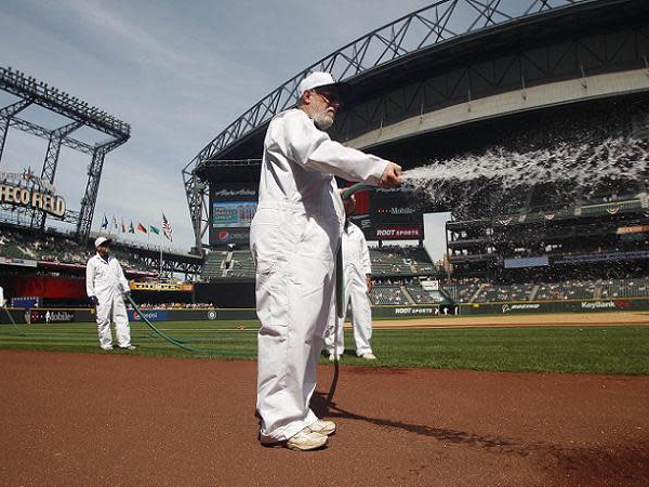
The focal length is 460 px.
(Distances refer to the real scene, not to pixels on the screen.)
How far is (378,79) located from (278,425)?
1456 inches

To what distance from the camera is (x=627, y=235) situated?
108ft

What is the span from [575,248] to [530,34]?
15773 mm

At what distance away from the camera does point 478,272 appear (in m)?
40.9

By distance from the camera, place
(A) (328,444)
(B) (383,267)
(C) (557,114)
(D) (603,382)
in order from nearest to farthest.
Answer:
(A) (328,444) < (D) (603,382) < (C) (557,114) < (B) (383,267)

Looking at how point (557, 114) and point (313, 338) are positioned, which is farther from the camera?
point (557, 114)

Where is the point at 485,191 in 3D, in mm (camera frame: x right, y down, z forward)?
(12689, -4147, 36124)

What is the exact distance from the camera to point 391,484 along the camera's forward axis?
181cm

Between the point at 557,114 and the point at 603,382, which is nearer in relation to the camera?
the point at 603,382

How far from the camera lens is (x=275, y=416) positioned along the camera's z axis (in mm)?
2404

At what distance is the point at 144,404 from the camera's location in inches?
133

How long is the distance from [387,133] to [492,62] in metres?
8.98

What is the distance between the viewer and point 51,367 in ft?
19.0

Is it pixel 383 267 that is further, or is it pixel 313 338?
pixel 383 267

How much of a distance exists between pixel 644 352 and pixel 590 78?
28.9 metres

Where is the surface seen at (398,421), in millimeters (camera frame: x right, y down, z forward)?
(460, 1105, 2842)

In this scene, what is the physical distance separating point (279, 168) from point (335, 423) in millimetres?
1606

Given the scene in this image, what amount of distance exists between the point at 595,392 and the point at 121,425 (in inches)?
139

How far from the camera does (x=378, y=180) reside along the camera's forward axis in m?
2.41

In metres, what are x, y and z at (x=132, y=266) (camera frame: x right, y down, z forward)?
(-21.28, 2.57, 50.69)

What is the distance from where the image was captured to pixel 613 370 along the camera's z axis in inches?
188

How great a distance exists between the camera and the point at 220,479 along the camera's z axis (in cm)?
187

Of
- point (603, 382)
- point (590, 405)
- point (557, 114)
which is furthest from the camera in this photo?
point (557, 114)
